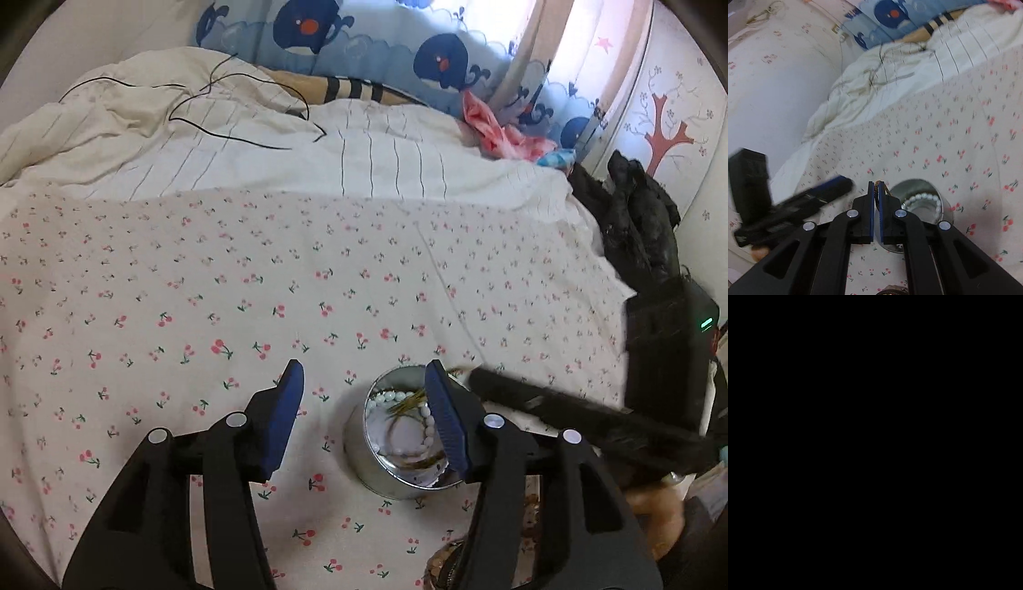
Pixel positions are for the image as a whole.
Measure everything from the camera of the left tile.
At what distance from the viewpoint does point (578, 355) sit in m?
0.306

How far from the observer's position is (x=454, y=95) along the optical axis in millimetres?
790

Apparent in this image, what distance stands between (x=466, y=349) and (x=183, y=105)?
0.691 m

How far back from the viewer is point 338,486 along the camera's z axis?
0.541ft

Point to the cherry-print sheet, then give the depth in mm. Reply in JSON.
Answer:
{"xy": [228, 295], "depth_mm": 238}

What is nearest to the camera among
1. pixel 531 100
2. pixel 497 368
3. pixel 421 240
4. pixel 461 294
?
pixel 497 368

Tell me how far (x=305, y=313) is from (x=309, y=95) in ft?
2.321

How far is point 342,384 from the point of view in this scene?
8.88 inches

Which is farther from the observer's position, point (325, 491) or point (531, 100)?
point (531, 100)

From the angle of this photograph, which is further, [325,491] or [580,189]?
[580,189]

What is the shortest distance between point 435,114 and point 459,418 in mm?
958

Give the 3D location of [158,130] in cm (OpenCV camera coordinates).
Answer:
(-42.4, -34.4, 38.8)

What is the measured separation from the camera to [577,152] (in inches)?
36.98

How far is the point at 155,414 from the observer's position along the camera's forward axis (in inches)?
5.92

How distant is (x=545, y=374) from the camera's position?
0.887ft

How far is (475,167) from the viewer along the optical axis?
580 millimetres

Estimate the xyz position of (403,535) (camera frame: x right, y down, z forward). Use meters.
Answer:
(0.030, 0.174, 0.147)

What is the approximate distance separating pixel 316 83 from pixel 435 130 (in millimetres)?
387
